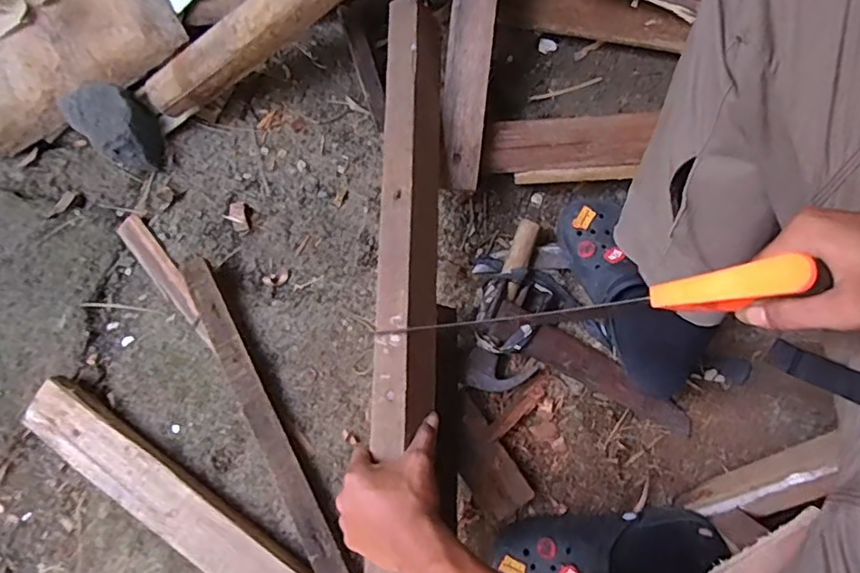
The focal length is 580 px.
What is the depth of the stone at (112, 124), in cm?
75.8
